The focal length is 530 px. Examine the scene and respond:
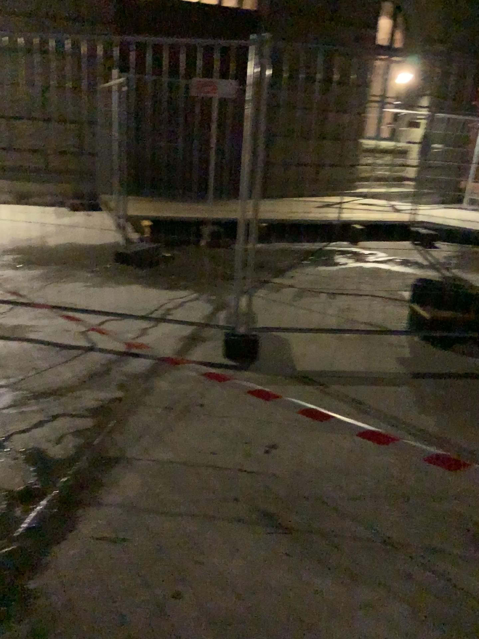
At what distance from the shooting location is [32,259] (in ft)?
12.4

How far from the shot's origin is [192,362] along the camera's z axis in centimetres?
339

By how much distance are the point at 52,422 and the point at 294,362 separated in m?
1.60

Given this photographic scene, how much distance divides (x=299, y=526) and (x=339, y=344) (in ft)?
6.28

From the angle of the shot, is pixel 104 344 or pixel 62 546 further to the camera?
pixel 104 344

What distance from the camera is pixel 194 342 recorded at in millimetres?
3701

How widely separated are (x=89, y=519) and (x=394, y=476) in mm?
1298

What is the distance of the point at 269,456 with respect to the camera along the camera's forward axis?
2436mm

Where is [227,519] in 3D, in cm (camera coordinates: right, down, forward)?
(-4, 78, 201)

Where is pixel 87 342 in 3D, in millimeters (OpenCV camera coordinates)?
(-1024, 199, 3592)

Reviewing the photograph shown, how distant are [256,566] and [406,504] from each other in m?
0.73

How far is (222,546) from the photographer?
1870 mm

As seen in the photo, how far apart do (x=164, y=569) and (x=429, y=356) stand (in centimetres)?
251

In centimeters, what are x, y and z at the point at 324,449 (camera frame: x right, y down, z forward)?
(41, 65, 252)

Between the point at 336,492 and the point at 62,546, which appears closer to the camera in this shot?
the point at 62,546

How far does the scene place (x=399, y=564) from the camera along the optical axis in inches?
72.9

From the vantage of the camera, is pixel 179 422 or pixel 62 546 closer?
pixel 62 546

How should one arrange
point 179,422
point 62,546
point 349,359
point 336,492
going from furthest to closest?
point 349,359, point 179,422, point 336,492, point 62,546

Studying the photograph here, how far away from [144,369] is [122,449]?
0.88 meters

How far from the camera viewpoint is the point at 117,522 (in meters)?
1.97

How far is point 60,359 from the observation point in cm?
330

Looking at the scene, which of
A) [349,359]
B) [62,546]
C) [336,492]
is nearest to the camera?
[62,546]

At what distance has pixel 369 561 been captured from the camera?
185 centimetres
